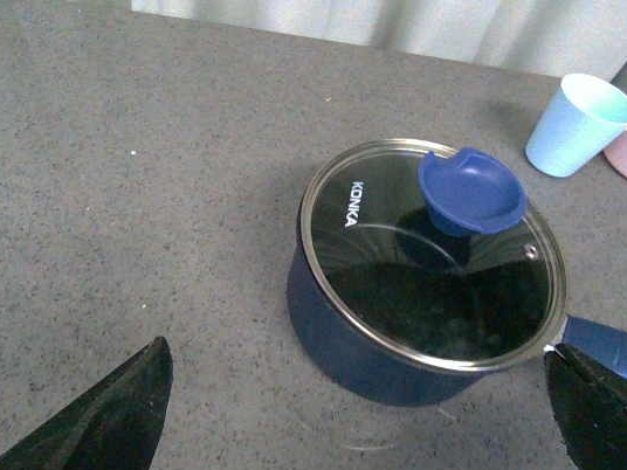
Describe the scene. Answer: A dark blue pot with a rimmed, see-through lid and a blue knob sits on a grey speckled surface. A light blue cup stands behind it at the right, with part of a pink object next to it. Two dark gripper fingers show at the lower edges of the photo.
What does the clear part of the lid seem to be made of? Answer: Glass, with a metal rim
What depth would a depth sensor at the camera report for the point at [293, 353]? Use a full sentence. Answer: The distance between the lens and the point at [293, 353] is 313 mm.
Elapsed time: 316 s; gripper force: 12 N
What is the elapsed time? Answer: 316 s
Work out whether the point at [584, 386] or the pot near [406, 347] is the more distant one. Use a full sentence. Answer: Of the point at [584, 386] and the pot near [406, 347], the more remote from the camera is the pot near [406, 347].
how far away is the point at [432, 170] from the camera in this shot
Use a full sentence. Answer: The depth of the point at [432, 170] is 259 mm.
